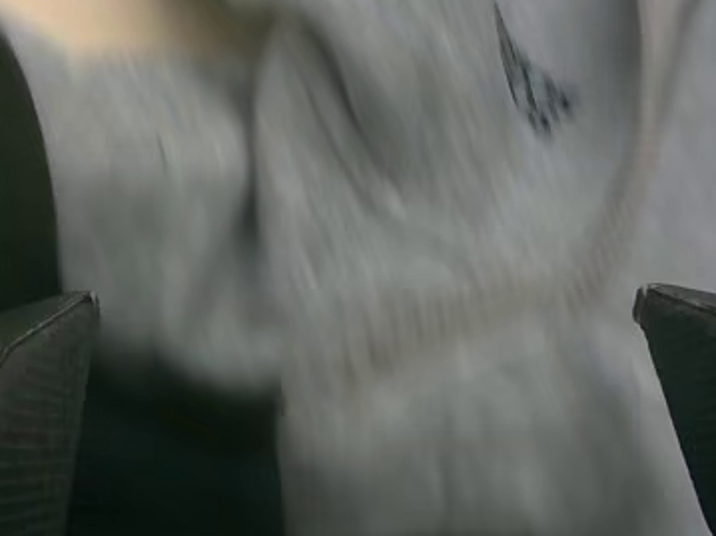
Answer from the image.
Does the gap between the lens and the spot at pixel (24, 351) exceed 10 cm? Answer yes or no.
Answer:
No.
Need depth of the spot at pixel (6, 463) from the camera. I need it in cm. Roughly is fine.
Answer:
7 cm.
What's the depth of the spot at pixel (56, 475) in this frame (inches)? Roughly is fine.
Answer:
3 in.
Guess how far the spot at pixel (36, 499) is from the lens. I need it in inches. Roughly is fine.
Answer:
3 in.
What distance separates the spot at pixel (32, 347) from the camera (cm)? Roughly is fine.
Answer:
8 cm.
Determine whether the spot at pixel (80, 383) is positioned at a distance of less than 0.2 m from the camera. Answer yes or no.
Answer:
Yes.
